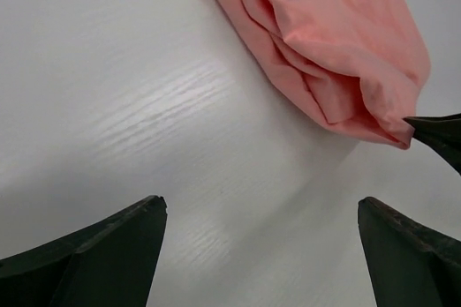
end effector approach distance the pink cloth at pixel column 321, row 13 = 21 centimetres
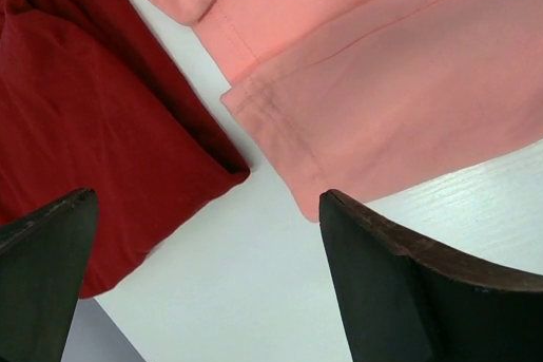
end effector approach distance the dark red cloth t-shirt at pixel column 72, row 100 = 13 centimetres
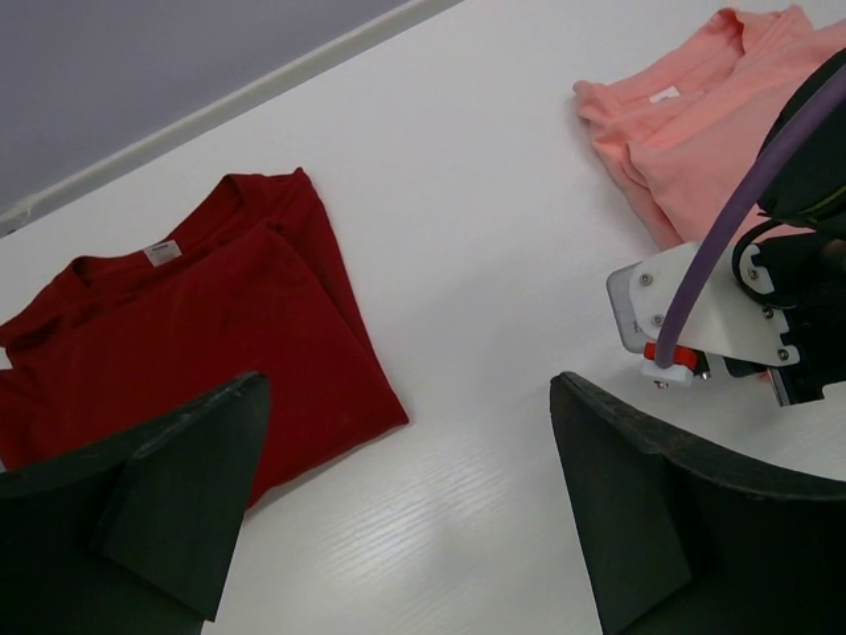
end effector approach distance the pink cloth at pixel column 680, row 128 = 28 centimetres
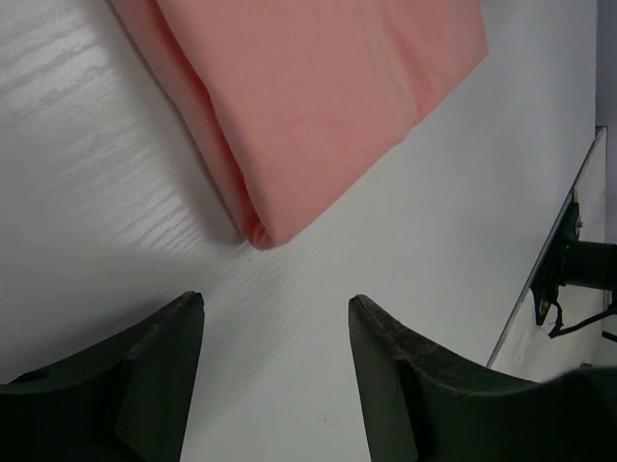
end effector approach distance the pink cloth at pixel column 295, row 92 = 7 centimetres
